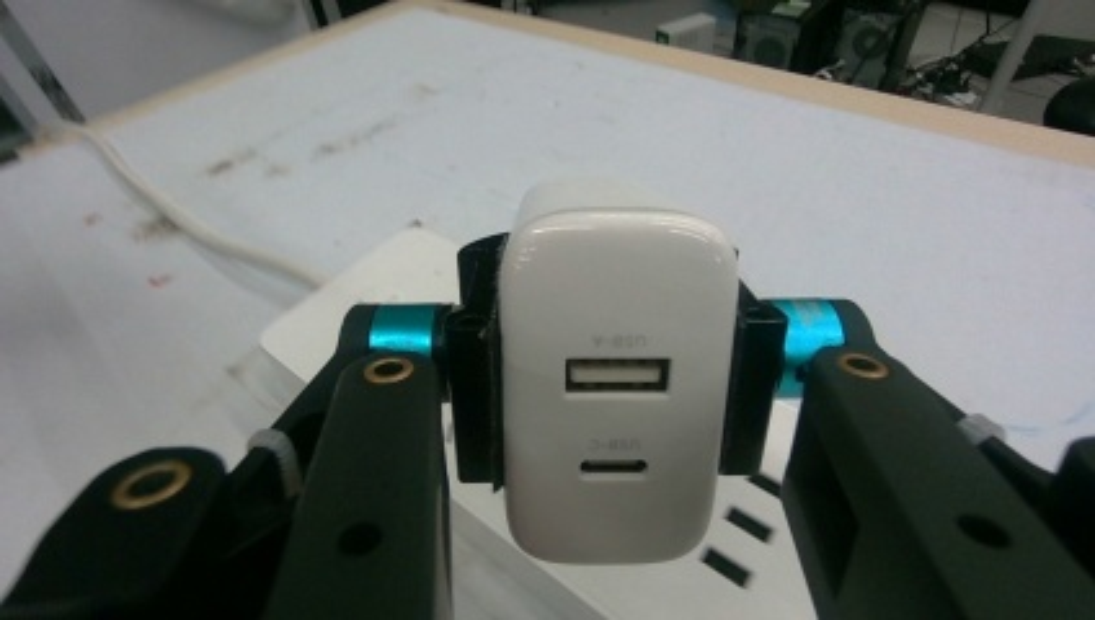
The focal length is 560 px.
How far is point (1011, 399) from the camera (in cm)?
20.6
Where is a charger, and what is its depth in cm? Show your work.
Location: (608, 388)
Endpoints: (502, 372), (729, 372)
Size in the image = 729 - 502 = 227 px
Actual size: about 3.3 cm
Distance = focal length * actual size / size in the image = 560 * 3.3 / 227 = 8.1 cm
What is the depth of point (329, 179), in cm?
35.6
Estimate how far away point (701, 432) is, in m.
0.083
